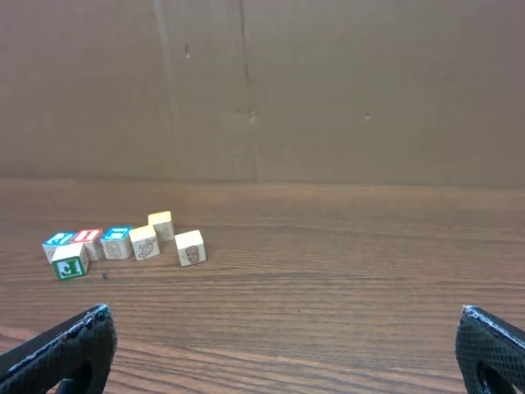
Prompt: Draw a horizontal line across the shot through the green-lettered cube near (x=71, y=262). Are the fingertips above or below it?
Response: Below.

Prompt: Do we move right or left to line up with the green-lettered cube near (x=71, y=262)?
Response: Left.

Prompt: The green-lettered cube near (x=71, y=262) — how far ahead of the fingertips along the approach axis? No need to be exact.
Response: Roughly 272 mm.

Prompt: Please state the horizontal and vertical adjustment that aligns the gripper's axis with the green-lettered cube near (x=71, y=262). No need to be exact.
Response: Left by 252 mm, down by 173 mm.

